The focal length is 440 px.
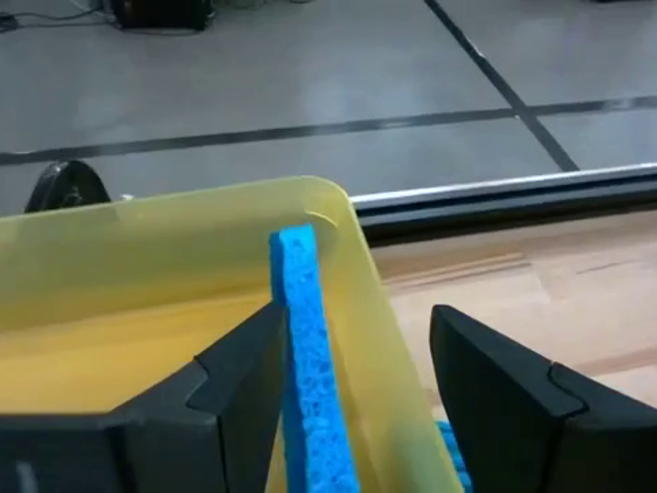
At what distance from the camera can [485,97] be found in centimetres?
202.7

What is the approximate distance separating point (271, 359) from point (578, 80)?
256.7cm

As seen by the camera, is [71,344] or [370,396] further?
[71,344]

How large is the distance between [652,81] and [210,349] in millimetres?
2781

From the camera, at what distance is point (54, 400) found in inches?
7.63

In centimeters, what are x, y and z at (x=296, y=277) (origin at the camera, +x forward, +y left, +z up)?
(15.5, 1.1, -1.1)

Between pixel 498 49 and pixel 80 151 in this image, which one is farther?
pixel 498 49

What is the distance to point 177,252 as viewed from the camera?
20.2 centimetres

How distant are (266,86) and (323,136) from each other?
1.495 ft

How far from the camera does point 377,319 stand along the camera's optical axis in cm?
16.8

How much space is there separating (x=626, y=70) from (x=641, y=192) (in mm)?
2517

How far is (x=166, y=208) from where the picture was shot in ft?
0.610

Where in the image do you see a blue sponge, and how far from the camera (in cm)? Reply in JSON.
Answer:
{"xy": [301, 341], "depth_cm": 13.7}

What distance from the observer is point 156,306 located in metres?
0.226

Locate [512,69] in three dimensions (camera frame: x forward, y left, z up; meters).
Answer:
(2.216, -0.919, 0.886)

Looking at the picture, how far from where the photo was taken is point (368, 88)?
204.7 cm

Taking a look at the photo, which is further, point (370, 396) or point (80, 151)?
point (80, 151)

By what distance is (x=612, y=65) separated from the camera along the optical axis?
7.474ft
